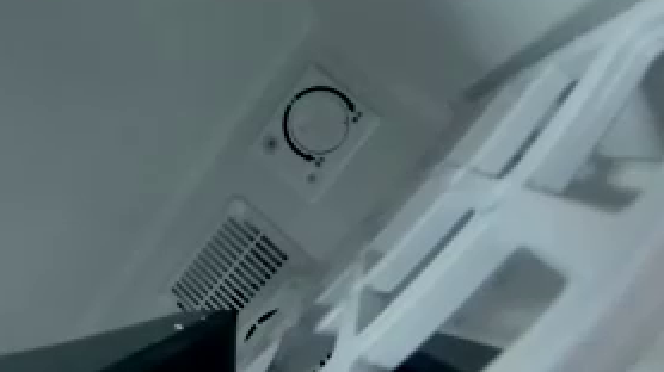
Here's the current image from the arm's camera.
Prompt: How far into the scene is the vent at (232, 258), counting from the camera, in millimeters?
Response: 228 millimeters

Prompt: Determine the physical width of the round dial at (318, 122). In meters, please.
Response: 0.045 meters

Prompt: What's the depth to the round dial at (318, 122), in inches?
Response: 8.3 inches

